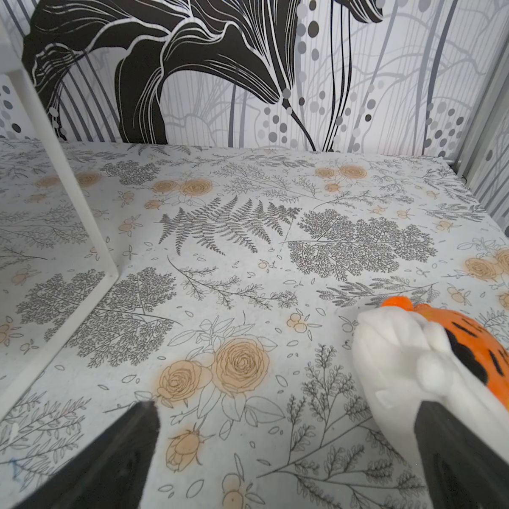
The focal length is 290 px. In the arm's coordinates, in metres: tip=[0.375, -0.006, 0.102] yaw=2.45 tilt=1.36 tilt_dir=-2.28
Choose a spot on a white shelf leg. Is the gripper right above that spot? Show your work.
White shelf leg: at (60, 168)
Going straight down, the gripper lands at: (281, 495)
Error right in the picture ≈ -0.150 m
Error up in the picture ≈ 0.134 m
Picture right, in the arm's axes = (cos(yaw), sin(yaw)) = (cos(2.45), sin(2.45)) = (-0.770, 0.638)
Picture up, in the arm's axes = (-sin(yaw), cos(yaw)) = (-0.638, -0.770)
Move = error right × picture right + error up × picture up = -0.150 × (-0.770, 0.638) + 0.134 × (-0.638, -0.770) = (0.030, -0.199) m
Goal = tip + move = (0.375, -0.006) + (0.030, -0.199) = (0.405, -0.205) m
Length of the move = √(0.030² + (-0.199)²) = 0.201 m
Lined up (within 0.02 m)? 0.201 ≥ 0.02, so no
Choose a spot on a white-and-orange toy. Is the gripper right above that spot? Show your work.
White-and-orange toy: at (469, 352)
Going straight down, the gripper lands at: (281, 495)
Error right in the picture ≈ 0.091 m
Error up in the picture ≈ 0.039 m
Picture right, in the arm's axes = (cos(yaw), sin(yaw)) = (cos(2.45), sin(2.45)) = (-0.770, 0.638)
Picture up, in the arm's axes = (-sin(yaw), cos(yaw)) = (-0.638, -0.770)
Move = error right × picture right + error up × picture up = 0.091 × (-0.770, 0.638) + 0.039 × (-0.638, -0.770) = (-0.095, 0.028) m
Goal = tip + move = (0.375, -0.006) + (-0.095, 0.028) = (0.280, 0.022) m
Length of the move = √((-0.095)² + 0.028²) = 0.099 m
Lined up (within 0.02 m)? 0.099 ≥ 0.02, so no
